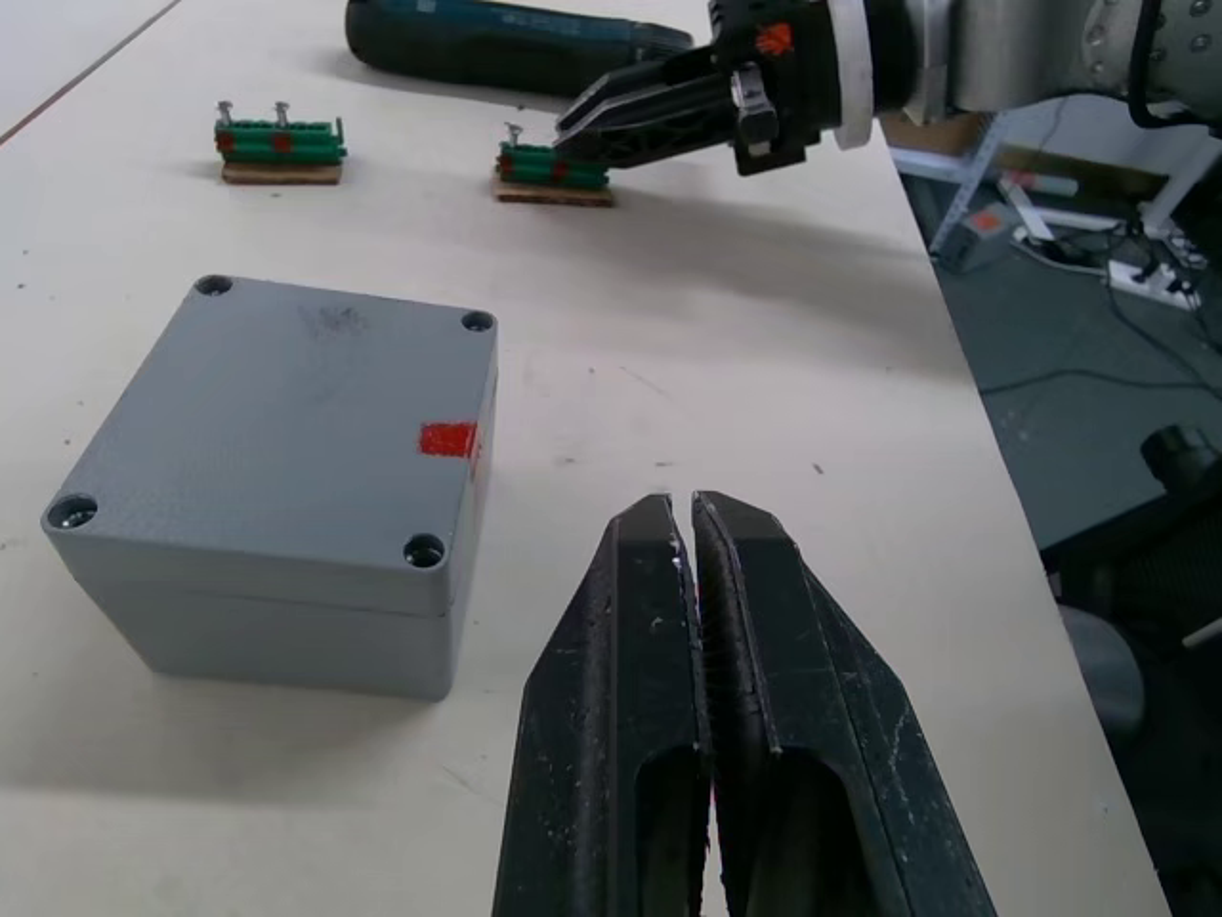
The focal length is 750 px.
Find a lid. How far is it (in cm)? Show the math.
Pixel: (285, 411)
Edges: (105, 421), (472, 467)
Apparent size = √((472 - 105)² + (467 - 421)²) = 370 px
Real size ≈ 7.1 cm
Depth = focal length · real size / apparent size = 750 · 7.1 / 370 = 14.4 cm
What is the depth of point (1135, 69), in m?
0.27
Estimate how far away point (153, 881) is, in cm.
14.1
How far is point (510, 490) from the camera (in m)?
0.22
